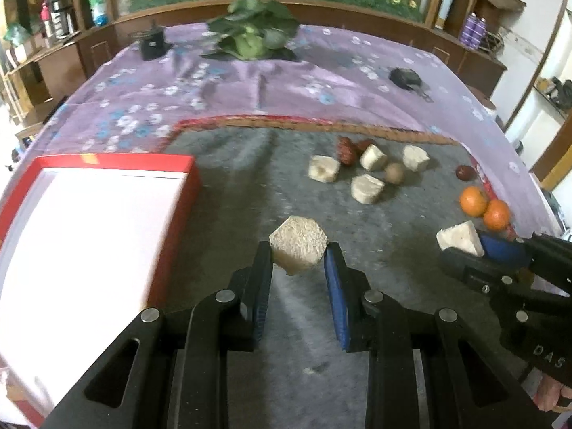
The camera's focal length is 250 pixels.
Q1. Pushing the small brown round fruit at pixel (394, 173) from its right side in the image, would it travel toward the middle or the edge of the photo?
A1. the middle

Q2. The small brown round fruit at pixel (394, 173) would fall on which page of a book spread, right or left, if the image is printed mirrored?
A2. left

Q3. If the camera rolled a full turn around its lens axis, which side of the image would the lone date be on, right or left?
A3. right

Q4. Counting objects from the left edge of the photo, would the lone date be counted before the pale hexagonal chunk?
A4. no

